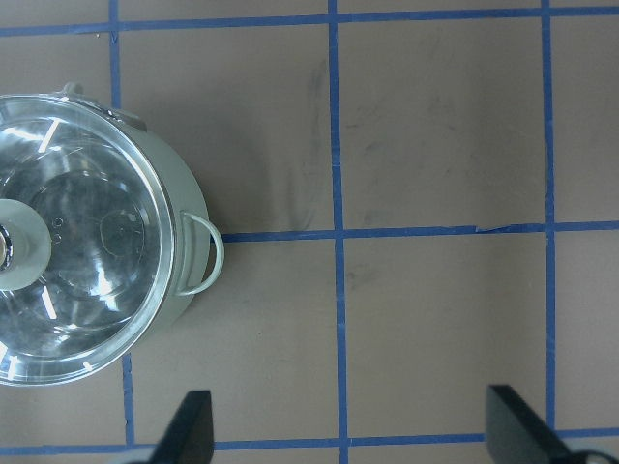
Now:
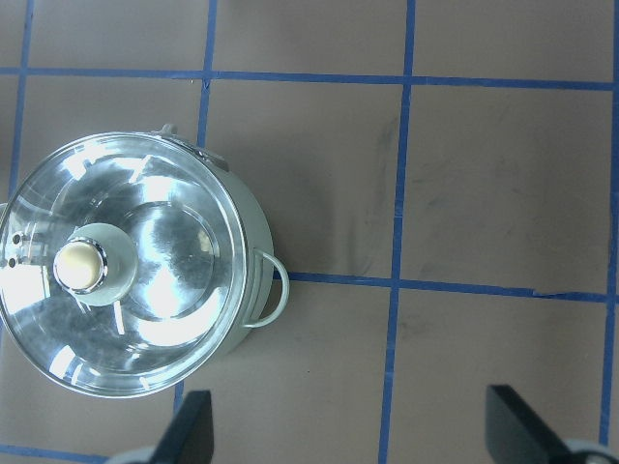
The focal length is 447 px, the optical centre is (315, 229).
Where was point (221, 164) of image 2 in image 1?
[136, 124]
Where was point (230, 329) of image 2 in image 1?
[164, 298]
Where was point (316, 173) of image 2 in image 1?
[246, 126]
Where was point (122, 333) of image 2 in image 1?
[53, 317]
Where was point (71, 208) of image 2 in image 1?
out of view
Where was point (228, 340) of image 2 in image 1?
[167, 310]
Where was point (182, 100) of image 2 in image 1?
[89, 57]
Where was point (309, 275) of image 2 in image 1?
[250, 234]
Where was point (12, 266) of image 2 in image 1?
out of view
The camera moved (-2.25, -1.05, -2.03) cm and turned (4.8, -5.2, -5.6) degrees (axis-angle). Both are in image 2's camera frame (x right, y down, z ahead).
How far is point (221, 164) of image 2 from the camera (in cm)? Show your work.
Match in image 1: (136, 124)
Lens distortion: small
Without the rotation = (136, 124) rotated by (-4.8, 5.2, 5.6) degrees = (193, 151)
Parallax in x = 193 - 221 = -28 px
Pixels from centre = 193 - 315 = -122 px
Depth = (focal length · move right - pixels from centre · move ahead) / parallax = (447 · (-2.25) - (-122) · (-2.03)) / (-28) = (-1005.75 - 247.66) / (-28) = -1253.41 / (-28) = 44.8 cm
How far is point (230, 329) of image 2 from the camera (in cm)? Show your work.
Match in image 1: (164, 298)
Lens distortion: small
Without the rotation = (164, 298) rotated by (-4.8, 5.2, 5.6) degrees = (198, 321)
Parallax in x = 198 - 230 = -32 px
Pixels from centre = 198 - 315 = -117 px
Depth = (focal length · move right - pixels from centre · move ahead) / parallax = (447 · (-2.25) - (-117) · (-2.03)) / (-32) = (-1005.75 - 237.51) / (-32) = -1243.26 / (-32) = 38.9 cm
